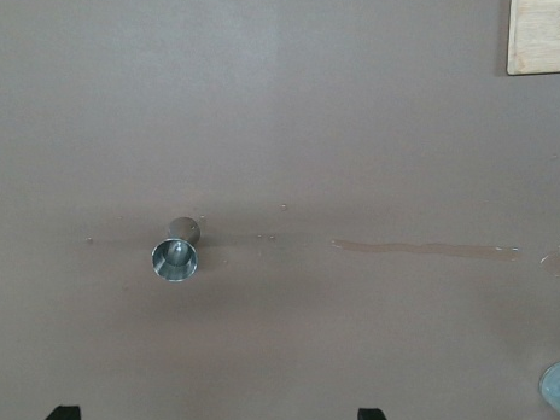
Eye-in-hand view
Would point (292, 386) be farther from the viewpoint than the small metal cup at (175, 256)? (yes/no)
yes

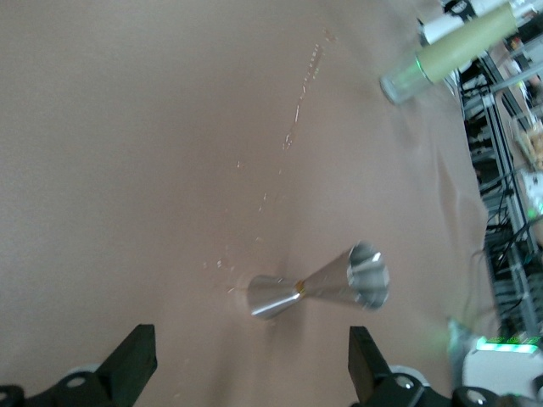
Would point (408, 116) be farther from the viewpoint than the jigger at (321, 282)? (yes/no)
yes

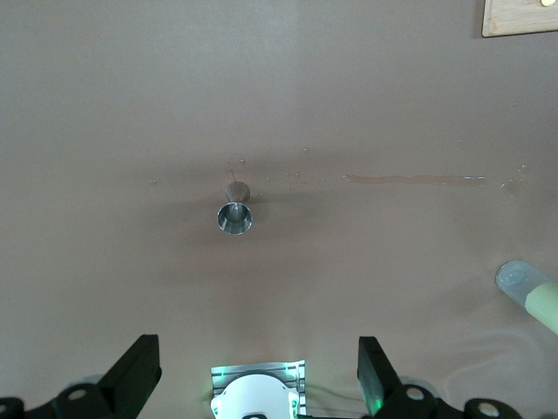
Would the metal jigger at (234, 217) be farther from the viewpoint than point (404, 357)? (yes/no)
no

